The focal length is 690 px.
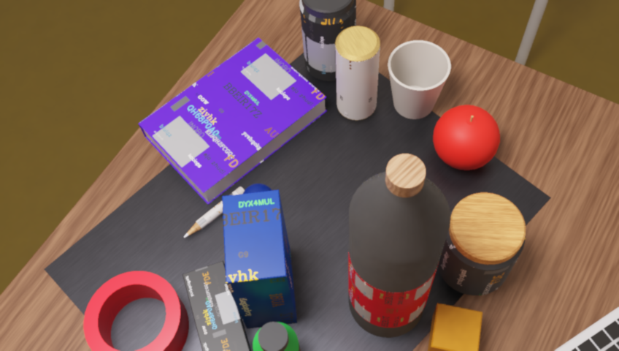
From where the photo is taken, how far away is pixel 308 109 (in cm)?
89.4

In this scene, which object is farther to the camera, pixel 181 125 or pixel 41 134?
pixel 41 134

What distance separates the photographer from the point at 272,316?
0.760 meters

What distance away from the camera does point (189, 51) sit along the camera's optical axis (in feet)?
6.569

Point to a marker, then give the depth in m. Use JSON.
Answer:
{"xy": [211, 215], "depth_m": 0.851}

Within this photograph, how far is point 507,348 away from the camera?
0.768 m

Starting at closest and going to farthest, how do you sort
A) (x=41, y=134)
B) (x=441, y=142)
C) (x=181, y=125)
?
(x=441, y=142) → (x=181, y=125) → (x=41, y=134)

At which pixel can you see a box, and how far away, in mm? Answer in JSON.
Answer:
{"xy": [258, 258], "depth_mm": 665}

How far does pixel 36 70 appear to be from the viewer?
1997mm

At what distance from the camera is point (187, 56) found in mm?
1993

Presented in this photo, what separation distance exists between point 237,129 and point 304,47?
0.145 metres

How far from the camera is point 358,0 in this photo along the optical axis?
1.023m

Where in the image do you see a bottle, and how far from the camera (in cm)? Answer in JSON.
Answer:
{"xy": [395, 246], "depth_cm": 56.7}

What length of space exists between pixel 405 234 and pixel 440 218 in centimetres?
3.7

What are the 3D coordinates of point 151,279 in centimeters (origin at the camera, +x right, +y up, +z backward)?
(-17.8, -11.7, -77.6)

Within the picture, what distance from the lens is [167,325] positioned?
0.749 metres

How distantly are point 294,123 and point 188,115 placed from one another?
0.139 meters

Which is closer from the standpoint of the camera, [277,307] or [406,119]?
[277,307]

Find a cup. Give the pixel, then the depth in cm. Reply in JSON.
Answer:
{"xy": [417, 73], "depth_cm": 91.9}

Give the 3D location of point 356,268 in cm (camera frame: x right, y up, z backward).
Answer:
(4.4, -8.6, -64.4)

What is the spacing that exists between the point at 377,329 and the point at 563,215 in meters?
0.279
